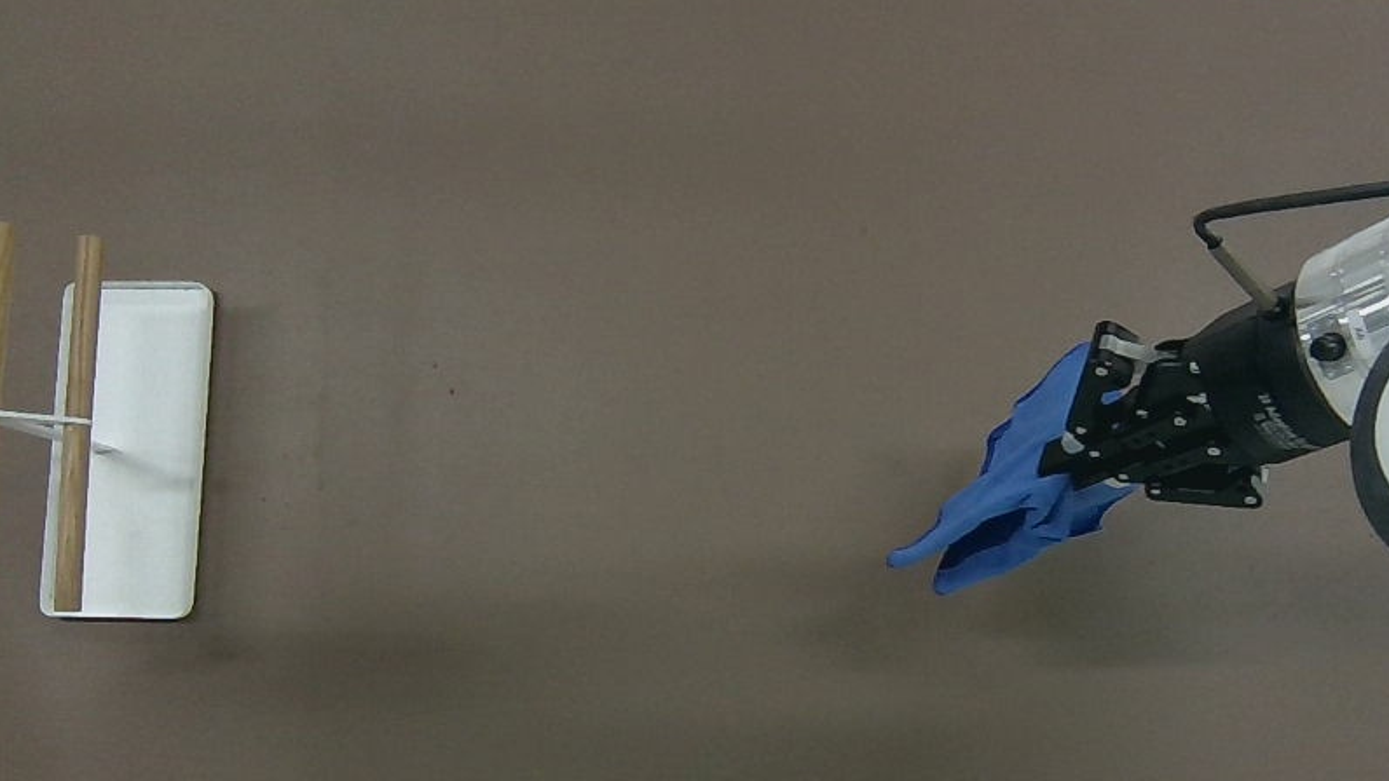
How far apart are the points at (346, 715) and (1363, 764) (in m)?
0.716
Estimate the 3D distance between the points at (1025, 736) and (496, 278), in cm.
50.5
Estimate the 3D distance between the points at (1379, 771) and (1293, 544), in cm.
16.9
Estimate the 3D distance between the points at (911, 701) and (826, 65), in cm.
47.0
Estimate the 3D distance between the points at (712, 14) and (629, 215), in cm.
16.2
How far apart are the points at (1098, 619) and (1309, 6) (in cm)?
48.3
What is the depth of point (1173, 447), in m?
0.588
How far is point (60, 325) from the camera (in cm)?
85.4
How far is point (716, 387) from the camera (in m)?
0.856
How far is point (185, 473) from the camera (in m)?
0.848
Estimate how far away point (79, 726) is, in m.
0.826
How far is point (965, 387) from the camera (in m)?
0.859
